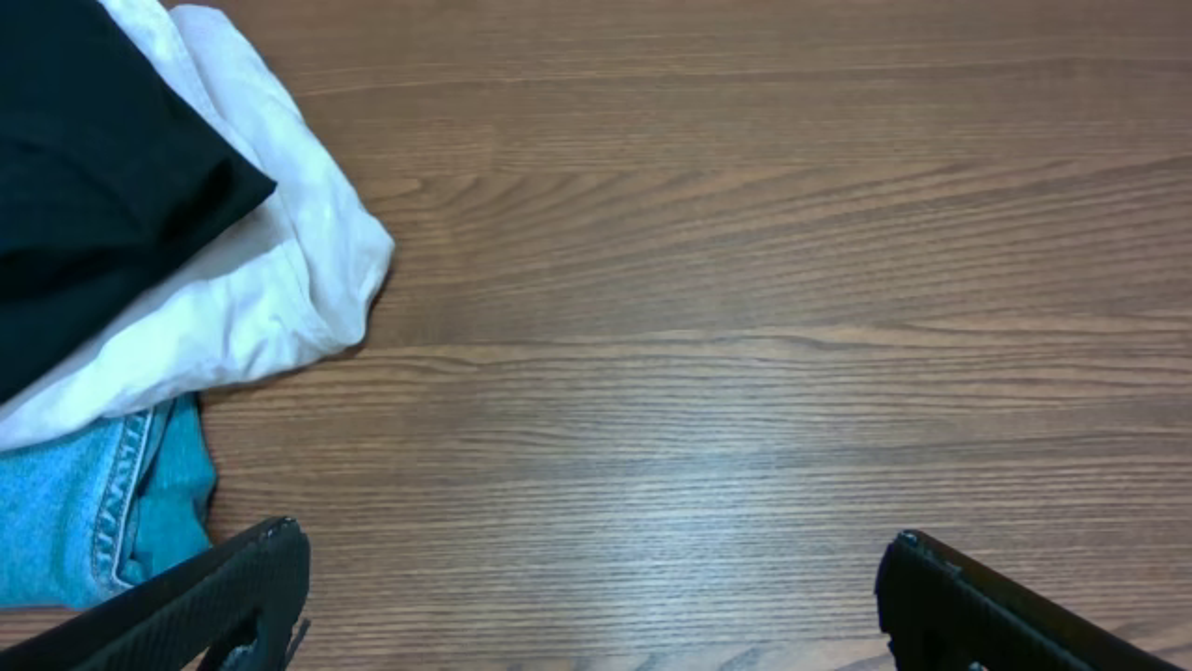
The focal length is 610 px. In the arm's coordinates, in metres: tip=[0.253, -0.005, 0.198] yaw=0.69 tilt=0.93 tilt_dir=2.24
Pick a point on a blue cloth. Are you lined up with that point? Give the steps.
Blue cloth: pixel (105, 491)
Spot straight below the gripper: (583, 615)
Error right in the picture ~ -0.218 m
Error up in the picture ~ 0.048 m
Picture right, in the arm's axes = (cos(yaw), sin(yaw)) = (cos(0.69), sin(0.69)) = (0.771, 0.637)
Picture up, in the arm's axes = (-sin(yaw), cos(yaw)) = (-0.637, 0.771)
Move = error right * picture right + error up * picture up = -0.218 * (0.771, 0.637) + 0.048 * (-0.637, 0.771) = (-0.199, -0.102) m
Goal = tip + move = (0.253, -0.005) + (-0.199, -0.102) = (0.054, -0.107) m
Length of the move = sqrt((-0.199)**2 + (-0.102)**2) = 0.224 m
Lined up (within 0.02 m)? 0.224 >= 0.02, so no
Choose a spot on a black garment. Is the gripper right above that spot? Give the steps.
Black garment: pixel (131, 185)
Spot straight below the gripper: (583, 615)
Error right in the picture ~ -0.187 m
Error up in the picture ~ 0.152 m
Picture right, in the arm's axes = (cos(yaw), sin(yaw)) = (cos(0.69), sin(0.69)) = (0.771, 0.637)
Picture up, in the arm's axes = (-sin(yaw), cos(yaw)) = (-0.637, 0.771)
Move = error right * picture right + error up * picture up = -0.187 * (0.771, 0.637) + 0.152 * (-0.637, 0.771) = (-0.241, -0.002) m
Goal = tip + move = (0.253, -0.005) + (-0.241, -0.002) = (0.012, -0.007) m
Length of the move = sqrt((-0.241)**2 + (-0.002)**2) = 0.241 m
Lined up (within 0.02 m)? 0.241 >= 0.02, so no
